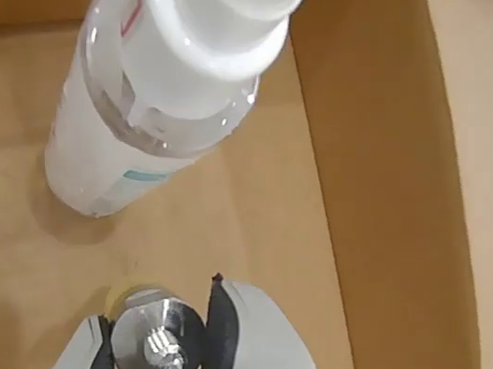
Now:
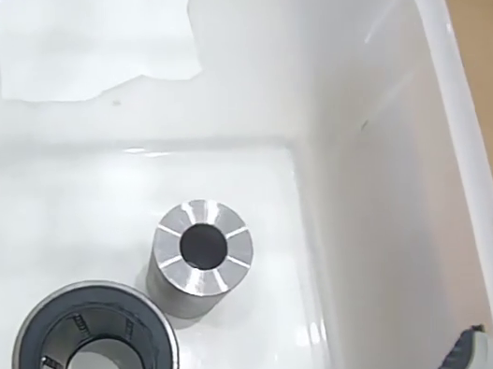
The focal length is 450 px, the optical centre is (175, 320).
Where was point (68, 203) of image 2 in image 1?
out of view
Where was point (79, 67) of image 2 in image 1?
out of view
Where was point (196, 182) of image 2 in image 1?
out of view
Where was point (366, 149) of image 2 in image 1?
out of view
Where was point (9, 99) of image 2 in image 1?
out of view
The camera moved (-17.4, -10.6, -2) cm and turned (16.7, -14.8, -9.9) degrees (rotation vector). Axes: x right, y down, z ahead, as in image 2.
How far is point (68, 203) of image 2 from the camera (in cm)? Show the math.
In image 1: out of view, so can't triangulate
Depth by eye ≈ 21.8 cm
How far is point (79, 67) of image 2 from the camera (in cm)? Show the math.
In image 1: out of view, so can't triangulate
Depth by eye ≈ 17.2 cm
